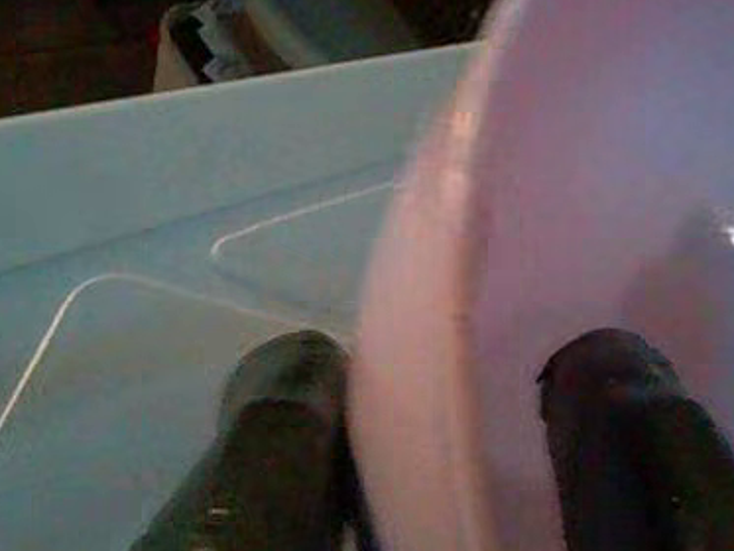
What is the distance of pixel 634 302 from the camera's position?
14.4 centimetres

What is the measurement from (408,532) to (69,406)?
6.3 cm

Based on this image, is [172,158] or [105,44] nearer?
[172,158]

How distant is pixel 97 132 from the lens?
0.135m

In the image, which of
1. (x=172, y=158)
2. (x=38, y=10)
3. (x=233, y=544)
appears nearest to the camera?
(x=233, y=544)

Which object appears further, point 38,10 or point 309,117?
point 38,10

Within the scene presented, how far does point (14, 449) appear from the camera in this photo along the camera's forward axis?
0.105m

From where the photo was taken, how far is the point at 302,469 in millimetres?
66

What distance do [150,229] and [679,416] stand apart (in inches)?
3.54

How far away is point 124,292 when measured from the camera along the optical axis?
0.406 feet

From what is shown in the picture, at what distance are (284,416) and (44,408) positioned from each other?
0.170 feet

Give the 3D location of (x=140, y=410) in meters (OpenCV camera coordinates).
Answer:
(-0.032, 0.019, 0.115)

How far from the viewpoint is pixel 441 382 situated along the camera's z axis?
0.213ft

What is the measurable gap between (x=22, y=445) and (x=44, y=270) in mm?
27

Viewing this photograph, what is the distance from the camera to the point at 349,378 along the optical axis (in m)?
0.087

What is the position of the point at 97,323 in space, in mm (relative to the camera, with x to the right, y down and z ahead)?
(-40, 7, 119)

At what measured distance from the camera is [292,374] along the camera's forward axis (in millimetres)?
85

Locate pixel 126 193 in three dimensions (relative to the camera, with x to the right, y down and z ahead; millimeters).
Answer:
(-39, -13, 132)

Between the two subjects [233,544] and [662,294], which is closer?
[233,544]

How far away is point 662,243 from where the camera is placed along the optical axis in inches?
5.81

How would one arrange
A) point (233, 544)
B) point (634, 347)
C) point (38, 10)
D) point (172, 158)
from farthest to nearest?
1. point (38, 10)
2. point (172, 158)
3. point (634, 347)
4. point (233, 544)
